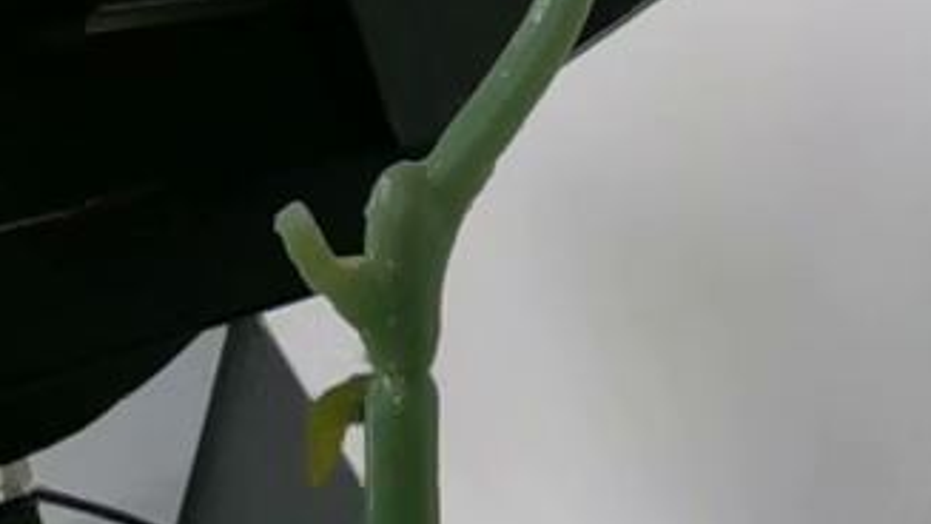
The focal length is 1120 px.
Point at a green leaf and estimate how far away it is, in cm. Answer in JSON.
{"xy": [331, 417], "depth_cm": 75.4}
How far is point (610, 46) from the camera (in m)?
0.595
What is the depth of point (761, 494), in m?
0.468
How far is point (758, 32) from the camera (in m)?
0.503
